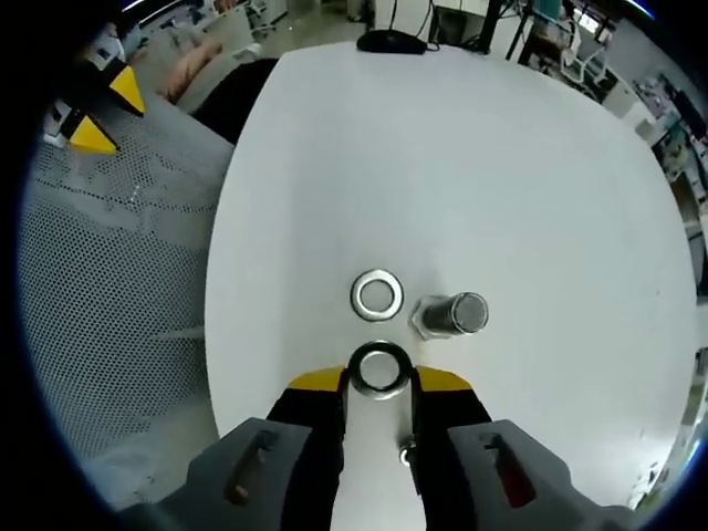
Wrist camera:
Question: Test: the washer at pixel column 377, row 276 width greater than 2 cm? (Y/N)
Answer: Y

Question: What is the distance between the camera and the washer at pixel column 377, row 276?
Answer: around 16.3 cm

